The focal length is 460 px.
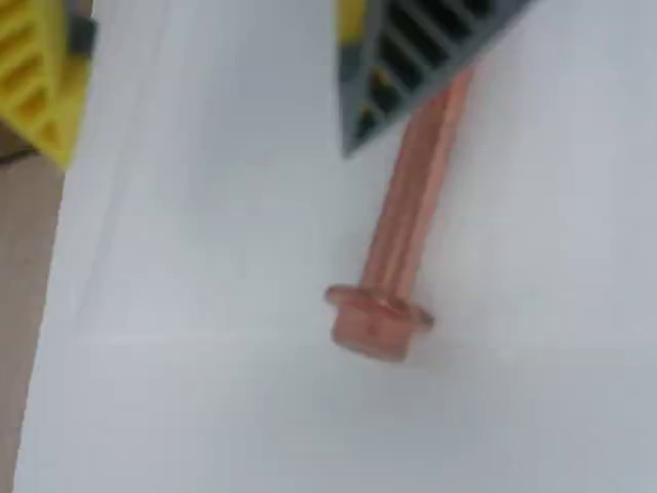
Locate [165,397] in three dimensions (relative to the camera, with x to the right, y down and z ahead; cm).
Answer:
(-6.2, 5.8, 17.7)

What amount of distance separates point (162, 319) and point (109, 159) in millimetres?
62

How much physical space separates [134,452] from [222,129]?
0.128 m

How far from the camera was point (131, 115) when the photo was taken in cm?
17.4

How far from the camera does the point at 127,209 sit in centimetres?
17.3

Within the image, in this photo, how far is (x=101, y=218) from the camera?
169 mm

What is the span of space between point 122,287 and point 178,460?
0.230ft

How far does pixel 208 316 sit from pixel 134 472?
2.43 inches

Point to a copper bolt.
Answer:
(406, 220)

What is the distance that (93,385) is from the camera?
0.167 meters

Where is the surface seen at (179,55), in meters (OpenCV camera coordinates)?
(-0.058, -0.074, 0.181)

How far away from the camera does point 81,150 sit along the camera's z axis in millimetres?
165

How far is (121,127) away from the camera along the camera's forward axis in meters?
0.172

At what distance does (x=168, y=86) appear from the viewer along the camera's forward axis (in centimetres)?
18.0

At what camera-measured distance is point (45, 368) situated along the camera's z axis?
16.0 cm
